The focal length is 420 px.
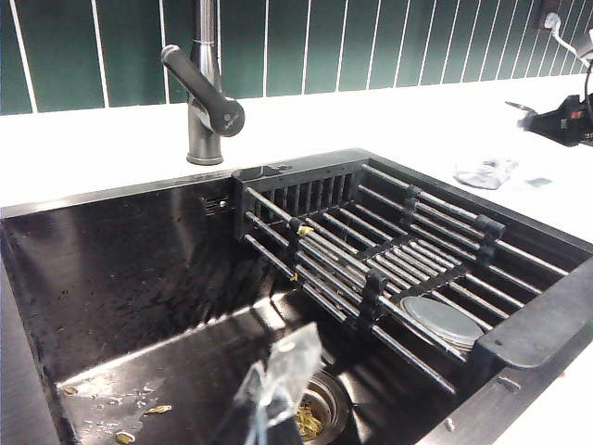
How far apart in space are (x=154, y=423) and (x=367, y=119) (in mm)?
610

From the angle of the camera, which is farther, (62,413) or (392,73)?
(392,73)

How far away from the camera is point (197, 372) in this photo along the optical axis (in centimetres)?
50.1

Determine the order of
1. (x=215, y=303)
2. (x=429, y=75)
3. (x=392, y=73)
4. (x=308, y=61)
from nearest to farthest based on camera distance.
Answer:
(x=215, y=303) → (x=308, y=61) → (x=392, y=73) → (x=429, y=75)

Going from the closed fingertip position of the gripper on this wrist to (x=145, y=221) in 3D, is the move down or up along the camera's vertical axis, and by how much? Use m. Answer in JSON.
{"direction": "up", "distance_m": 0.041}

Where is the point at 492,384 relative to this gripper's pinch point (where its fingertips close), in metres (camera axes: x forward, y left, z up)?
(0.150, -0.118, -0.055)

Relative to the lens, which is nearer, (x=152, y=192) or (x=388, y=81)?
(x=152, y=192)

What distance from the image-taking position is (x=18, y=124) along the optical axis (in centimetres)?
46.0

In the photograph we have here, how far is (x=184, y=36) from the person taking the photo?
0.540 meters

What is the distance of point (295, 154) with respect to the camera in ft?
1.991

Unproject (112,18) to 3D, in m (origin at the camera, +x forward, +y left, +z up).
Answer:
(0.481, 0.218, 0.234)

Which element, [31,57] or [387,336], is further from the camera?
[31,57]

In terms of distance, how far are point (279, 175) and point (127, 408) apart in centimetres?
30.6

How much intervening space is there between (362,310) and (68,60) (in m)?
0.419

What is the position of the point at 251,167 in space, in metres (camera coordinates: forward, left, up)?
(0.537, 0.068, 0.072)

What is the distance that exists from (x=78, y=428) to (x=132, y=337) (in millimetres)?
108

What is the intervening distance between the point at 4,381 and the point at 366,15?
707mm

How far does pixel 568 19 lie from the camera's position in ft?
3.784

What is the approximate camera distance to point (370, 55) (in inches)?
29.77

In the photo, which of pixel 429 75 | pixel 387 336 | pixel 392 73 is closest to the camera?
pixel 387 336

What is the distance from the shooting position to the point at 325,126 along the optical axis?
0.742 metres

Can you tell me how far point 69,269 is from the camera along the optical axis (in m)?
0.421

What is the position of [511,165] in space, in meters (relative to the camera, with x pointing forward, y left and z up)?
(0.646, -0.317, 0.089)

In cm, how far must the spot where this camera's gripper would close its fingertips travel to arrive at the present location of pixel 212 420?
40.4

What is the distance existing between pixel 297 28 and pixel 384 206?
0.304 meters

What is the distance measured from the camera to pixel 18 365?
23.0 centimetres

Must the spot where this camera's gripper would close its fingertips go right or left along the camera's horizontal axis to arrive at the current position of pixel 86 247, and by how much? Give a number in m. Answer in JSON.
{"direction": "left", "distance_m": 0.209}
